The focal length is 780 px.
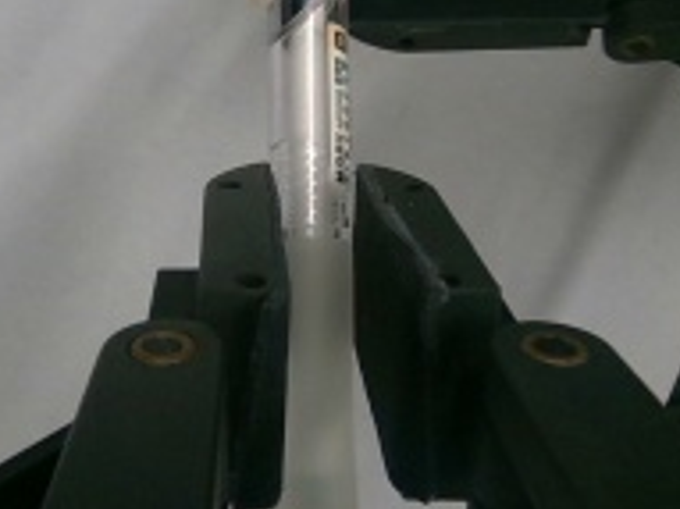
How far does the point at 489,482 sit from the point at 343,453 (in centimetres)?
2.3

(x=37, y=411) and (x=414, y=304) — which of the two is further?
(x=37, y=411)

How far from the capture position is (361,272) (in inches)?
4.00

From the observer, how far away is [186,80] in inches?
6.79

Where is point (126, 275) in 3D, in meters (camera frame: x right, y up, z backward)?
(-0.045, -0.004, -0.159)

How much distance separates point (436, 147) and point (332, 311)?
0.107m

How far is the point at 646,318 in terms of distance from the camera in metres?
0.219

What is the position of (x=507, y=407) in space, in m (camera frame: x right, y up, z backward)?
(0.015, -0.014, -0.072)

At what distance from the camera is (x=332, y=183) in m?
0.101

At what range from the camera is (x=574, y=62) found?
8.83 inches

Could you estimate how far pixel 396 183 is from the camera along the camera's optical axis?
0.339 feet

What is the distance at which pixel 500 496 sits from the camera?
78 millimetres

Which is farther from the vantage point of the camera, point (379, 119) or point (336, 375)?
point (379, 119)

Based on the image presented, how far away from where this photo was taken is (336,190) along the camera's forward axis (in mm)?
101

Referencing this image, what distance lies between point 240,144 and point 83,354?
59 millimetres

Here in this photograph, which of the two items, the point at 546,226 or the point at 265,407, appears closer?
the point at 265,407

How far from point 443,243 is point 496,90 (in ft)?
0.431

